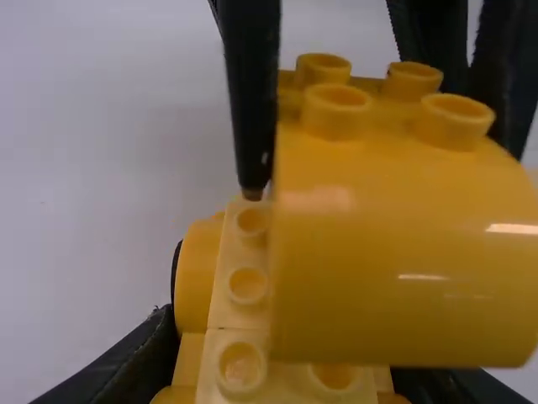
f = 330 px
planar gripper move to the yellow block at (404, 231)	Right: 1.4 cm, up: 5.4 cm.
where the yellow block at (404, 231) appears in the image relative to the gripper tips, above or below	Above.
